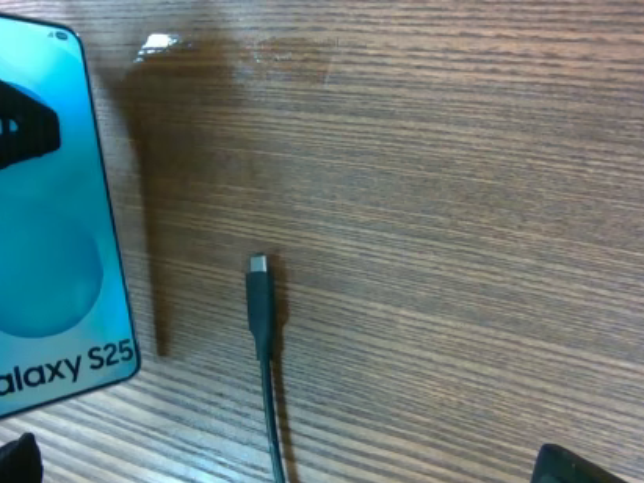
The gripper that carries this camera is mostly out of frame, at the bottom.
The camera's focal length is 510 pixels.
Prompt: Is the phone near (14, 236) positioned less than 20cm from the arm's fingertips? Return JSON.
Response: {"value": true}

